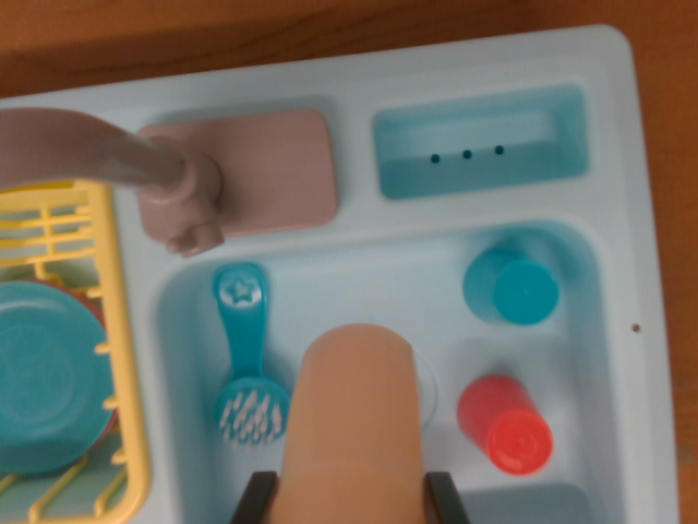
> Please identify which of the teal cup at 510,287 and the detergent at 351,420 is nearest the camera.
detergent
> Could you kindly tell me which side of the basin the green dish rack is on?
The rack is yellow, on the left.
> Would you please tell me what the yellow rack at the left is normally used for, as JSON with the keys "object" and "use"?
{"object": "yellow dish rack", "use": "holding dishes while they drain and dry"}
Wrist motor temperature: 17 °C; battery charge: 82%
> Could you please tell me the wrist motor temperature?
The wrist motor temperature is 17 °C.
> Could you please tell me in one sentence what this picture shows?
A toy sink seen from above holds a brush and two cup-like objects, with a faucet and a yellow dish rack beside the basin and a gripper holding something peach-coloured in the foreground.
